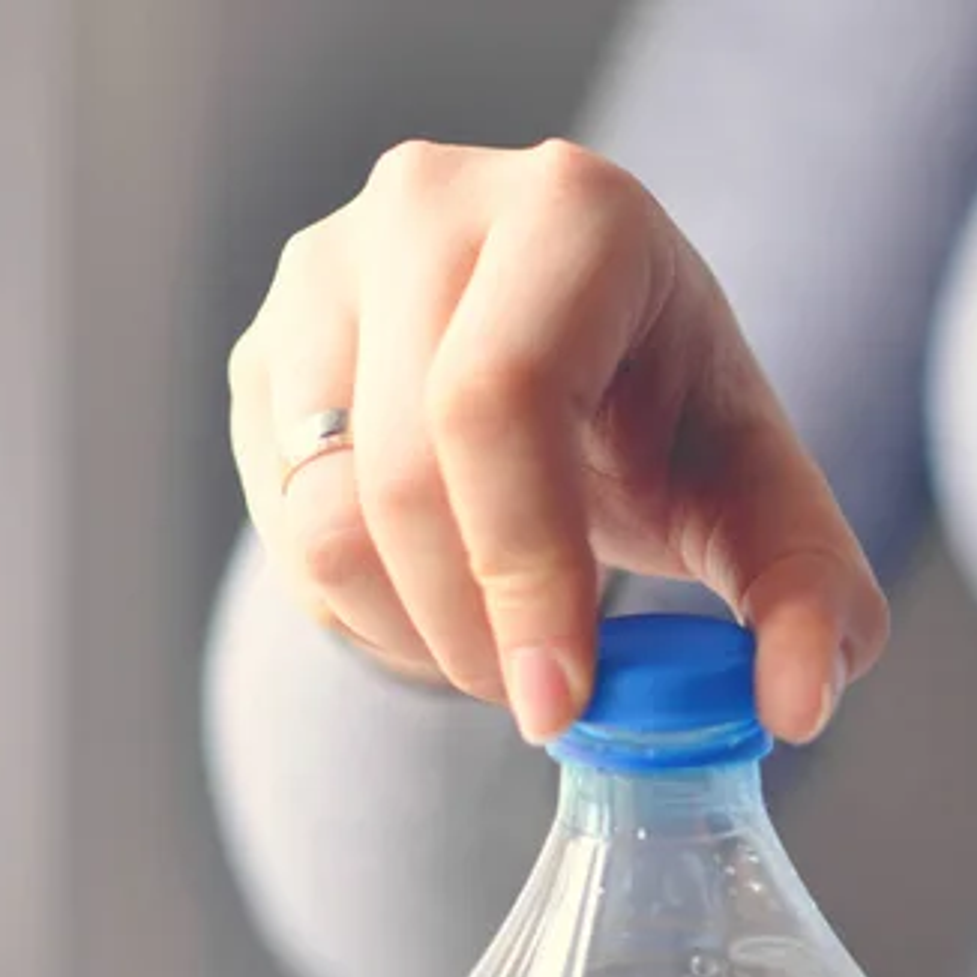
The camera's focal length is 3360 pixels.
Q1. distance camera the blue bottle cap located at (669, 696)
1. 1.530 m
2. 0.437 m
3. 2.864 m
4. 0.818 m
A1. 2.

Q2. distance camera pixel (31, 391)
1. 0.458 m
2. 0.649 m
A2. 2.

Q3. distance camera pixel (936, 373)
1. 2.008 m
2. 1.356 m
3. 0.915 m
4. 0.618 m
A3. 4.

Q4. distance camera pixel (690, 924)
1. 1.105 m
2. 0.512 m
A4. 2.

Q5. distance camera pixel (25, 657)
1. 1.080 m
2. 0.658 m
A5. 2.

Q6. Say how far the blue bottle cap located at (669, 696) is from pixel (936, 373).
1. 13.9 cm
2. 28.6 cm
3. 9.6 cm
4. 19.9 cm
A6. 4.

